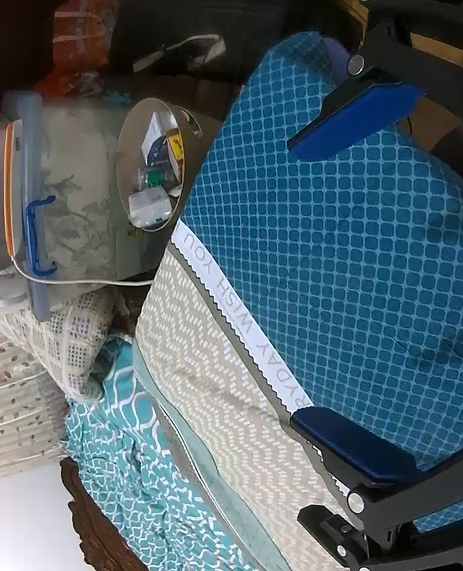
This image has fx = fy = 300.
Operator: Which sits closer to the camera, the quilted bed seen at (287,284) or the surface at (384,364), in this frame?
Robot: the surface at (384,364)
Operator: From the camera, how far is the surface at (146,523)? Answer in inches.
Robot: 51.6 inches
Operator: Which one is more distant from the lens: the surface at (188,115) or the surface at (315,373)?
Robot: the surface at (188,115)
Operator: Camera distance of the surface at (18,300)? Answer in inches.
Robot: 18.8 inches
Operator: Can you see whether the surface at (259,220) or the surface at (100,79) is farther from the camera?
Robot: the surface at (100,79)
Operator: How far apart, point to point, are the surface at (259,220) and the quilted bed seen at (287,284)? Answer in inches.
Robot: 2.7 inches
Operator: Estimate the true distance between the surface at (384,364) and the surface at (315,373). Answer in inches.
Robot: 3.0 inches
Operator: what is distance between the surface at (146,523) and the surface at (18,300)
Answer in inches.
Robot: 63.2 inches
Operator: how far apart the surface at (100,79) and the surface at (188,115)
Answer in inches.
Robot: 31.3 inches
